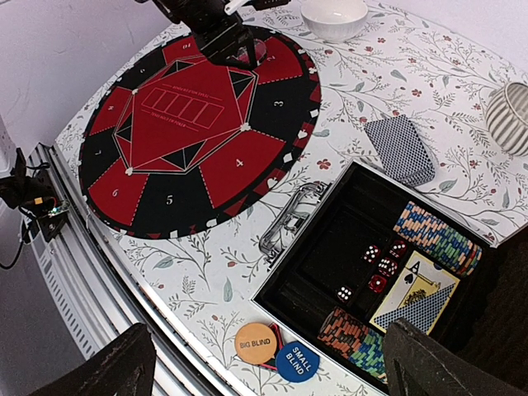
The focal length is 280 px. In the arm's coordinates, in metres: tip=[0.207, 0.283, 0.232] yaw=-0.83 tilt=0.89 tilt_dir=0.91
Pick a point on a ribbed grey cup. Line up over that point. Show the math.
Ribbed grey cup: pixel (501, 125)
Where the gripper would land: (309, 324)
Error right in the picture ≈ 0.286 m
Error up in the picture ≈ 0.205 m
Picture right, in the arm's axes = (cos(yaw), sin(yaw)) = (cos(-0.83), sin(-0.83)) = (0.675, -0.738)
Picture up, in the arm's axes = (-sin(yaw), cos(yaw)) = (0.738, 0.675)
Move = error right × picture right + error up × picture up = 0.286 × (0.675, -0.738) + 0.205 × (0.738, 0.675) = (0.344, -0.073) m
New position = tip + move = (0.207, 0.283) + (0.344, -0.073) = (0.551, 0.210) m
Distance to move = √(0.344² + (-0.073)²) = 0.352 m
Lined up before the move (within 0.02 m)? 0.352 ≥ 0.02, so no
